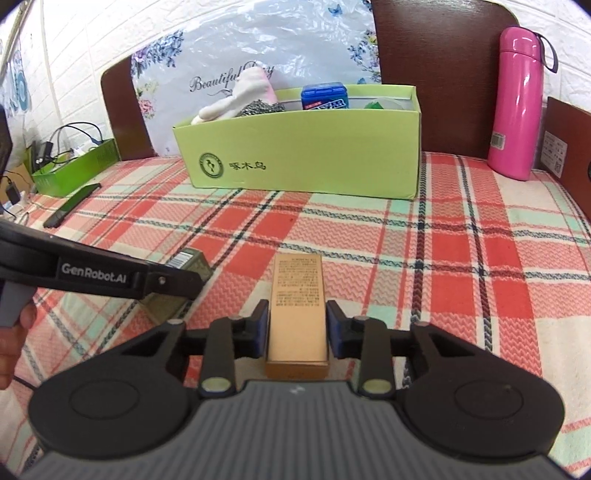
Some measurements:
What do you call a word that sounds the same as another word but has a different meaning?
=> It is called a homophone.
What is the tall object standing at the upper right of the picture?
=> A pink bottle
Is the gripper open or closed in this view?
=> Open
Distance from the gold carton at pixel column 297, row 281 to the green carton at pixel column 192, row 260, in cm? Answer in a sentence.
=> It comes to 8.7 cm.
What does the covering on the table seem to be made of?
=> It seems to be made of woven fabric.
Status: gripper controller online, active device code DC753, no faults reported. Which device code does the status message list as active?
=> The active device code is DC753.
